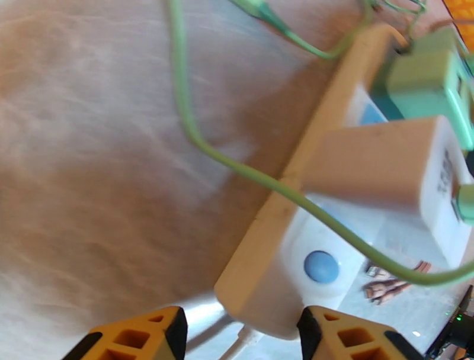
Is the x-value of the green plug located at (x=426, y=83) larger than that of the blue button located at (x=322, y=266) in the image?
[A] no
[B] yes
[B] yes
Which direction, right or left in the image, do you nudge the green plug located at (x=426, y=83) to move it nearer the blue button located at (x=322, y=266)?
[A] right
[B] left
[B] left
